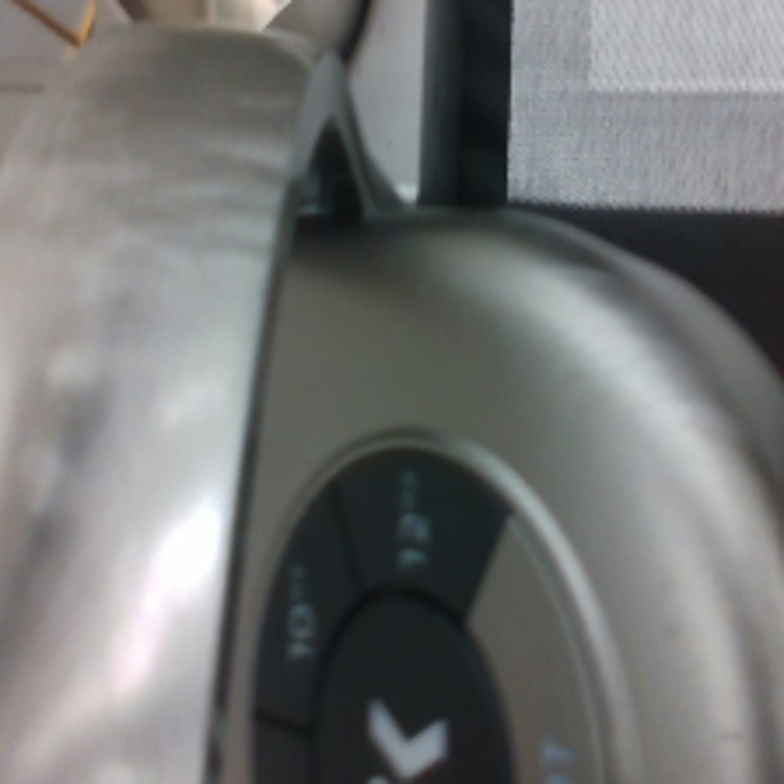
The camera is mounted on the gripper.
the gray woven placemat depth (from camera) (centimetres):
45
